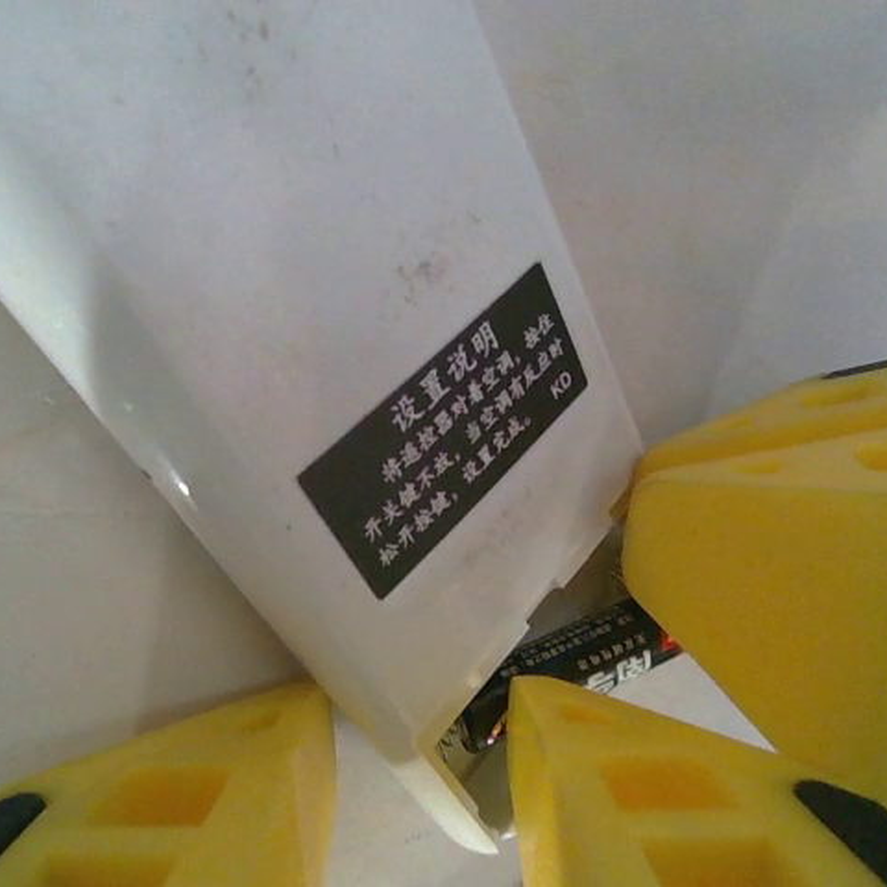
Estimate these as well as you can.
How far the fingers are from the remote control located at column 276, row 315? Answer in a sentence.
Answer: I estimate 5.6 cm.
